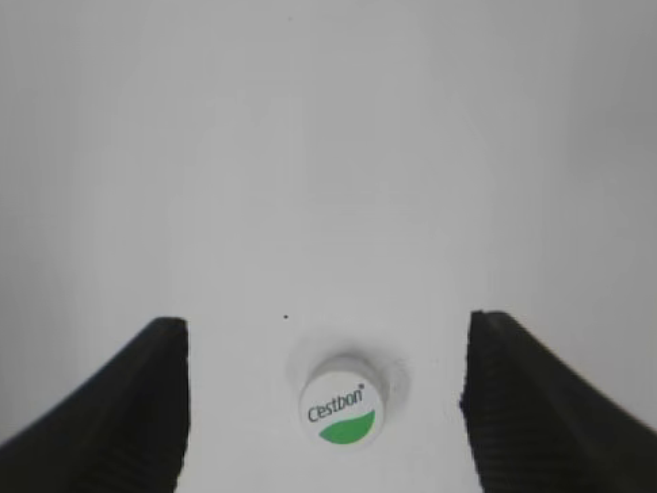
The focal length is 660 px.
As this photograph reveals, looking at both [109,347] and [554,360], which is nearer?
[554,360]

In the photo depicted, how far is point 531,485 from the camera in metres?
0.090

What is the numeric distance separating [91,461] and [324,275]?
0.157 metres

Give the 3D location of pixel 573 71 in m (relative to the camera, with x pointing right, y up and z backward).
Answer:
(0.077, 0.055, -0.208)

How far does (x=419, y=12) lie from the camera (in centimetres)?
21.1

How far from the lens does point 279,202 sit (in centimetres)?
22.9

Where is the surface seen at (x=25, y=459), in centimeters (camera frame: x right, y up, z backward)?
(-3.4, -2.4, -7.7)

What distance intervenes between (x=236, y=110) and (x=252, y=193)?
2.9cm

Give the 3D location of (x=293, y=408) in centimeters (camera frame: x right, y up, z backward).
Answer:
(-1.3, -5.9, -24.4)

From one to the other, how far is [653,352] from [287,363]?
0.123 m

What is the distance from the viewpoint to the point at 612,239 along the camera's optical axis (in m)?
0.215

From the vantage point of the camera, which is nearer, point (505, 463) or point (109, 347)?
point (505, 463)

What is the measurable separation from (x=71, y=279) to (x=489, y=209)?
151mm

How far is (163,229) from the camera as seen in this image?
0.775 feet

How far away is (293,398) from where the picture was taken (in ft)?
0.797

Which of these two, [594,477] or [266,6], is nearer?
[594,477]

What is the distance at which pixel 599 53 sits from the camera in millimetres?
206

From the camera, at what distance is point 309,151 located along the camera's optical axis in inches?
8.82

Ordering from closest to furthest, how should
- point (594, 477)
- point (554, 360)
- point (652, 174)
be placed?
point (594, 477)
point (554, 360)
point (652, 174)

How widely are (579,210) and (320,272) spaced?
0.289 feet

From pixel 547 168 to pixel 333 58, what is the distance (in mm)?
78

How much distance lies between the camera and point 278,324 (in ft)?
0.778

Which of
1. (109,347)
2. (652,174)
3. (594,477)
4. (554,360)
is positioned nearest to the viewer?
(594,477)
